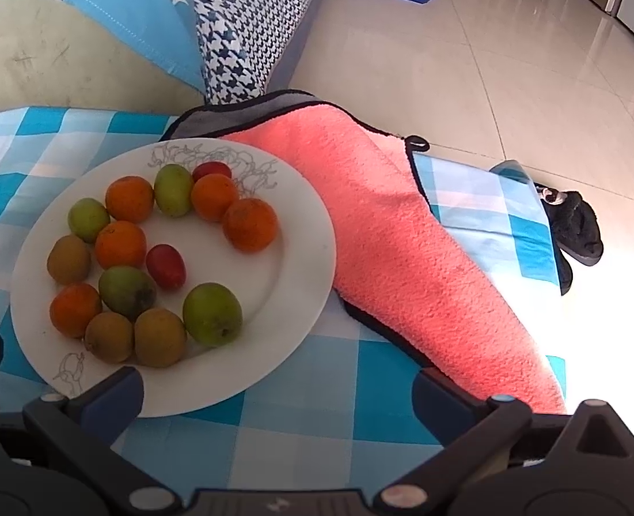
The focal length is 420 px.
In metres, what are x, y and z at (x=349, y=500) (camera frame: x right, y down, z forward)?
(0.005, 0.035, 0.055)

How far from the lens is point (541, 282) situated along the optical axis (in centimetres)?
27.1

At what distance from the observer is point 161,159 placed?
11.57 inches

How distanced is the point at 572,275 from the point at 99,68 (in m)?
0.742

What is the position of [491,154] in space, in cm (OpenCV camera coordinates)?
(38.6, -22.6, 87.0)

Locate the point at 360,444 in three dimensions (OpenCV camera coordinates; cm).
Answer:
(2.3, 9.2, 20.0)

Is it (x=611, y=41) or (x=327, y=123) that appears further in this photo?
(x=611, y=41)

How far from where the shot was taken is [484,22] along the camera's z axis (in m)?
1.381

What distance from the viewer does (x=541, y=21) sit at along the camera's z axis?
154.1 centimetres

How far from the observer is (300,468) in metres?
0.190

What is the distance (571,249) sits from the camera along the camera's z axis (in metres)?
0.684

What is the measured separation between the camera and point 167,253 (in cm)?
23.0

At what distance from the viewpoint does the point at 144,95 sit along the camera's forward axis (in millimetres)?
348

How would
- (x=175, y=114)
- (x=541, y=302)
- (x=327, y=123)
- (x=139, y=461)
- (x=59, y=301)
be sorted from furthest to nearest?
(x=175, y=114) > (x=327, y=123) > (x=541, y=302) > (x=59, y=301) > (x=139, y=461)

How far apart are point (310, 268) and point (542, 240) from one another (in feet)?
0.615

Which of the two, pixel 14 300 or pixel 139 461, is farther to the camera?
pixel 14 300

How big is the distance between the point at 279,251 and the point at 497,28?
1585 millimetres

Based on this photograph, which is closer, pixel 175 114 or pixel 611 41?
pixel 175 114

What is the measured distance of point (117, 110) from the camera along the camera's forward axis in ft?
1.177

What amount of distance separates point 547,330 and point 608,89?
1.520 metres

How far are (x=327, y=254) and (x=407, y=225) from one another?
0.049 meters

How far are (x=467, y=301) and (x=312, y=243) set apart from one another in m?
0.094

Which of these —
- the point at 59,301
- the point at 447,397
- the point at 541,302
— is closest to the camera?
the point at 447,397
